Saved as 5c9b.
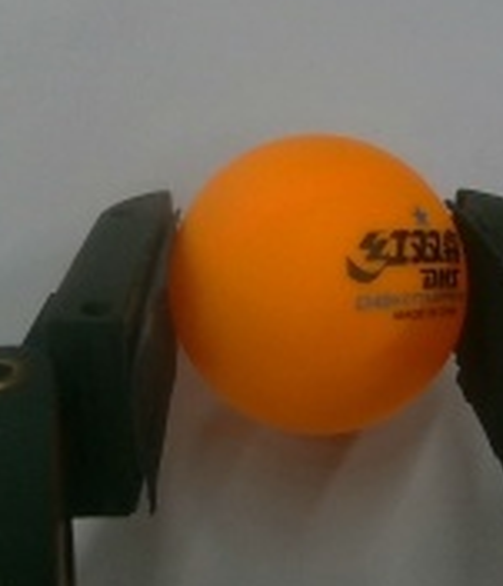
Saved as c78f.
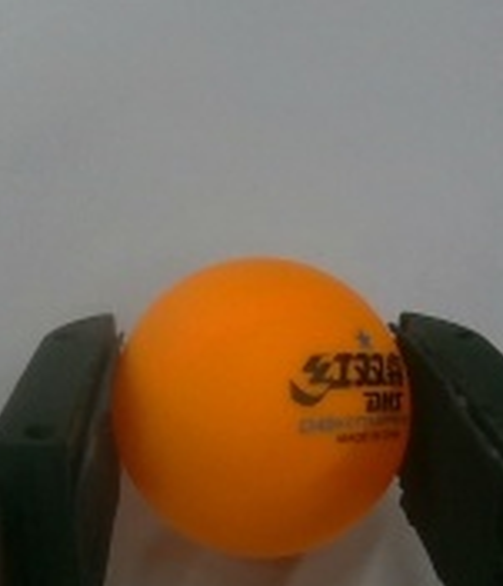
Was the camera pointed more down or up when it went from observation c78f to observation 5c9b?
down
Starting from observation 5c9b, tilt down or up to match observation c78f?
up
